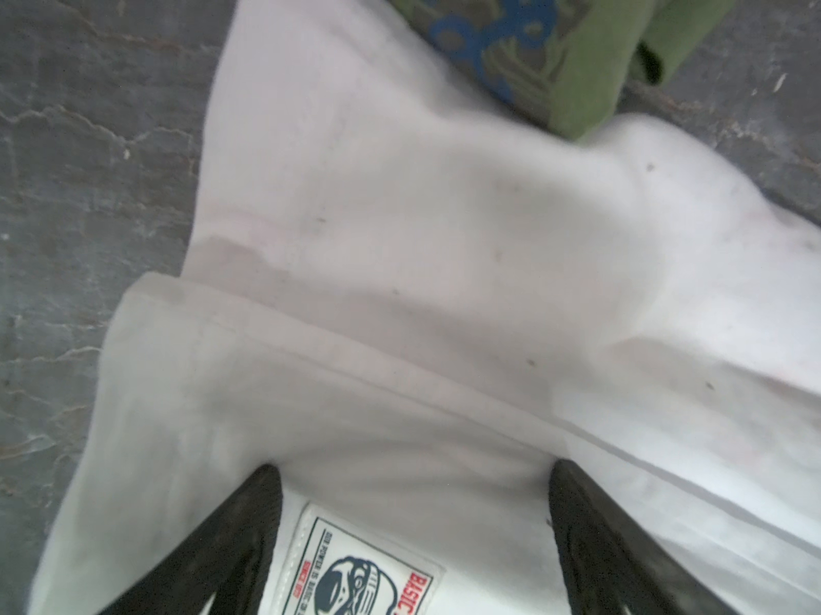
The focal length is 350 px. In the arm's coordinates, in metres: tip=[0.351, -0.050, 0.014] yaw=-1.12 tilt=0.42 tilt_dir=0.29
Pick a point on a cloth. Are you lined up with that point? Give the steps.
Cloth: at (458, 300)
Going straight down, the gripper lands at: (411, 492)
Offset right in the picture ≈ 0.012 m
Offset up in the picture ≈ 0.050 m
Picture right, in the arm's axes = (cos(yaw), sin(yaw)) = (cos(-1.12), sin(-1.12)) = (0.436, -0.900)
Picture up, in the arm's axes = (-sin(yaw), cos(yaw)) = (0.900, 0.436)
Move = offset right · picture right + offset up · picture up = 0.012 · (0.436, -0.900) + 0.050 · (0.900, 0.436) = (0.050, 0.011) m
New position = tip + move = (0.351, -0.050) + (0.050, 0.011) = (0.401, -0.039) m
Length of the move = √(0.050² + 0.011²) = 0.051 m
Lined up (within 0.02 m)? 0.051 ≥ 0.02, so no
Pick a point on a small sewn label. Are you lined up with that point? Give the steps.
Small sewn label: at (349, 573)
Going straight down, the gripper lands at: (411, 492)
Offset right in the picture ≈ -0.017 m
Offset up in the picture ≈ -0.022 m
Picture right, in the arm's axes = (cos(yaw), sin(yaw)) = (cos(-1.12), sin(-1.12)) = (0.436, -0.900)
Picture up, in the arm's axes = (-sin(yaw), cos(yaw)) = (0.900, 0.436)
Move = offset right · picture right + offset up · picture up = -0.017 · (0.436, -0.900) + (-0.022) · (0.900, 0.436) = (-0.027, 0.006) m
New position = tip + move = (0.351, -0.050) + (-0.027, 0.006) = (0.324, -0.044) m
Length of the move = √((-0.027)² + 0.006²) = 0.028 m
Lined up (within 0.02 m)? 0.028 ≥ 0.02, so no
